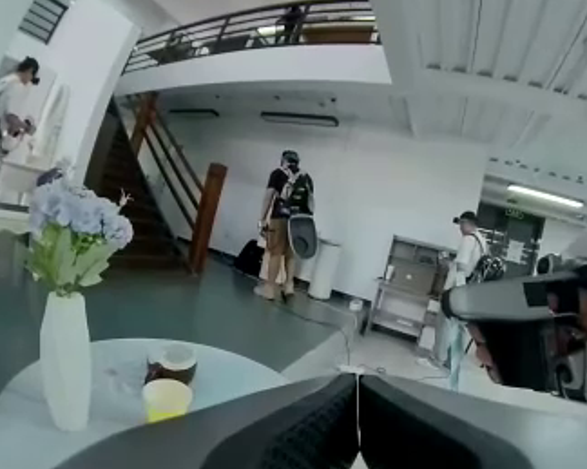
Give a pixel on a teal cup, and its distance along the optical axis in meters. Teal cup not found
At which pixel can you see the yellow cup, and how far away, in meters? [163, 401], 0.38 meters
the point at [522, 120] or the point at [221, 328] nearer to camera The point at [221, 328]
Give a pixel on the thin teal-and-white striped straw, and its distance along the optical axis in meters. Thin teal-and-white striped straw not found
